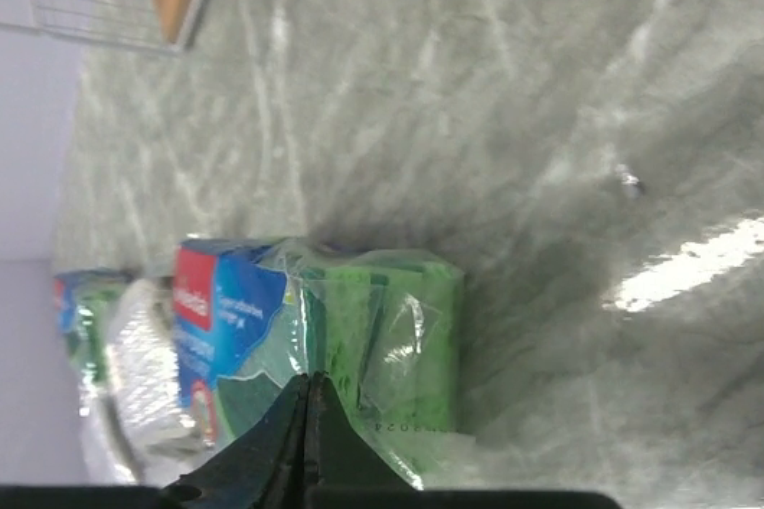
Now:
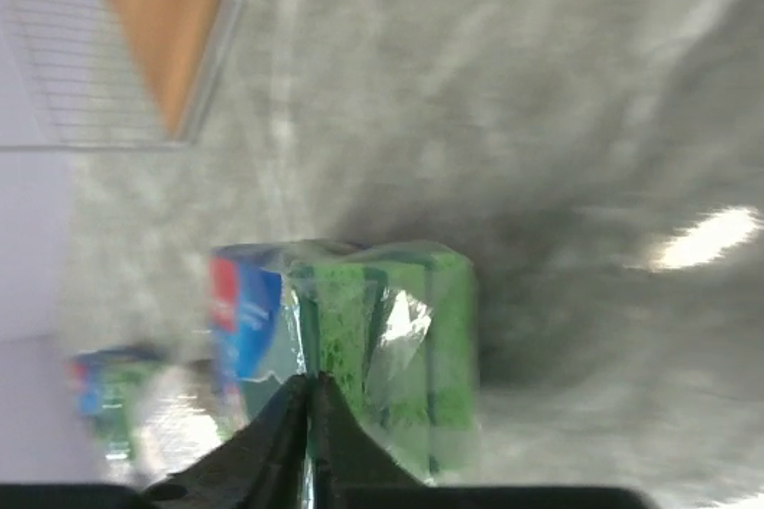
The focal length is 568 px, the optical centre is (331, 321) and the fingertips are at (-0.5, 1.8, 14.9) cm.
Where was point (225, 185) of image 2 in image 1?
[216, 95]
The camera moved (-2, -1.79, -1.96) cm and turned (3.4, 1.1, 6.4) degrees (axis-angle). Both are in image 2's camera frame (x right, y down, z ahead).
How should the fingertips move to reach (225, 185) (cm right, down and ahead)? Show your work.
Match in image 1: (216, 95)
Lens distortion: small
Corrected for the turn = (216, 95) rotated by (-3.4, -1.1, -6.4) degrees = (185, 147)
Shift in x = 185 - 225 = -40 px
Pixels from centre = 185 - 331 = -146 px
Depth = (focal length * move right - pixels from centre * move ahead) / shift = (568 * (-2) - (-146) * (-1.96)) / (-40) = (-1136 - 286.16) / (-40) = -1422.16 / (-40) = 35.6 cm
Right of the camera = (x - centre x) * depth / focal length = (225 - 331) * 35.6 / 568 = -6.6 cm
Down from the camera = (y - centre y) * depth / focal length = (185 - 321) * 35.6 / 568 = -8.5 cm
From the fingertips = (right, down, depth) - fingertips = (-6.6, -8.5, 35.6) - (-0.5, 1.8, 14.9) = (-6.1, -10.3, 20.7) cm
Between the fingers? no
